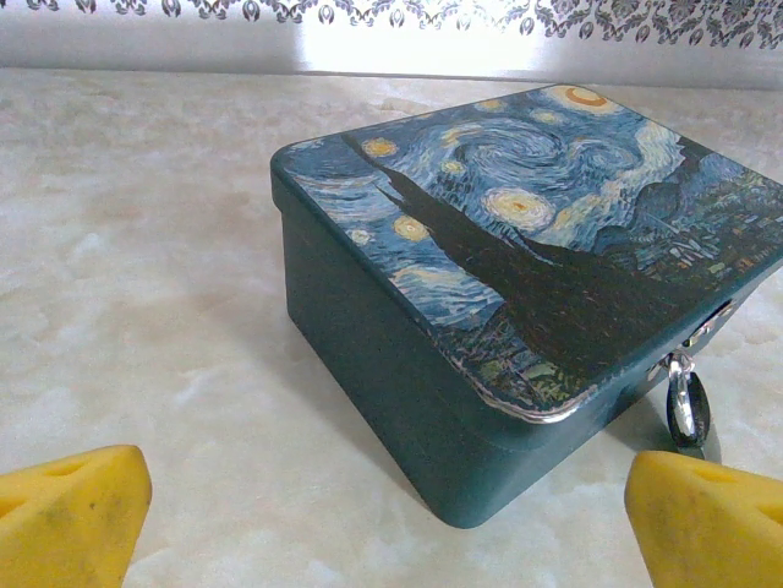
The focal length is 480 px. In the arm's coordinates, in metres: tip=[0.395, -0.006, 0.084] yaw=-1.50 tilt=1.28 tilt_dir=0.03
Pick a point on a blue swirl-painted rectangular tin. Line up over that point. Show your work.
Blue swirl-painted rectangular tin: at (514, 282)
Where the gripper would land: below the image
Error right in the image: about 0.034 m
Error up in the image: about 0.055 m
Image right, in the arm's axes = (cos(yaw), sin(yaw)) = (cos(-1.50), sin(-1.50)) = (0.071, -0.997)
Image up, in the arm's axes = (-sin(yaw), cos(yaw)) = (0.997, 0.071)
Move = error right * image right + error up * image up = 0.034 * (0.071, -0.997) + 0.055 * (0.997, 0.071) = (0.057, -0.030) m
New position = tip + move = (0.395, -0.006) + (0.057, -0.030) = (0.452, -0.036) m
Distance to move = sqrt(0.057^2 + (-0.030)^2) = 0.064 m
Lined up before the move (within 0.02 m)? 0.064 >= 0.02, so no
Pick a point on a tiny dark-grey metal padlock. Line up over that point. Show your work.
Tiny dark-grey metal padlock: at (684, 409)
Where the gripper would land: below the image
Error right in the image: about 0.100 m
Error up in the image: about 0.044 m
Image right, in the arm's axes = (cos(yaw), sin(yaw)) = (cos(-1.50), sin(-1.50)) = (0.071, -0.997)
Image up, in the arm's axes = (-sin(yaw), cos(yaw)) = (0.997, 0.071)
Move = error right * image right + error up * image up = 0.100 * (0.071, -0.997) + 0.044 * (0.997, 0.071) = (0.051, -0.097) m
New position = tip + move = (0.395, -0.006) + (0.051, -0.097) = (0.446, -0.103) m
Distance to move = sqrt(0.051^2 + (-0.097)^2) = 0.110 m
Lined up before the move (within 0.02 m)? 0.110 >= 0.02, so no
